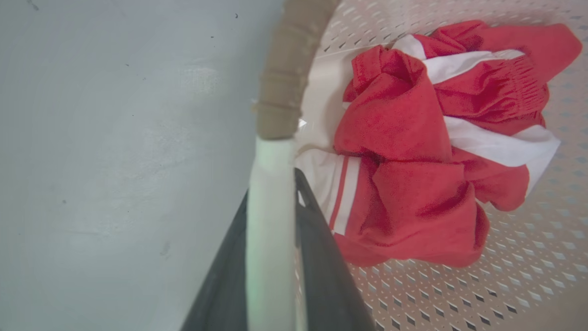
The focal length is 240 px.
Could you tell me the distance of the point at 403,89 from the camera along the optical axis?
183mm

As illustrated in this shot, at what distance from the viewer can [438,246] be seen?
176 mm

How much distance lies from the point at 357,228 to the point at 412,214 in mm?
39

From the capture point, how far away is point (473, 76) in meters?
0.184

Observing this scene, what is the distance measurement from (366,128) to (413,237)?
0.275ft

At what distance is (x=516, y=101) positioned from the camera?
174 mm

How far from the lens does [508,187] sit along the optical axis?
0.194 metres

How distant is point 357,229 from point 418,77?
12.0 cm

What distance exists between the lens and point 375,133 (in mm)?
182

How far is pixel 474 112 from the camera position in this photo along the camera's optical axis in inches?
7.39

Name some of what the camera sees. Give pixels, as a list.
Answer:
- white side handle (269, 227)

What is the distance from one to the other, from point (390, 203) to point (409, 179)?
21mm

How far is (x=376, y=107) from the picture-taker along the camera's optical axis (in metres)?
0.178

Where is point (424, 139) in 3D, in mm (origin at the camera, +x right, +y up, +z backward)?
(95, 19, -178)

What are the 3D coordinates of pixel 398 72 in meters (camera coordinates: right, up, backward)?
(0.082, 0.074, -0.191)
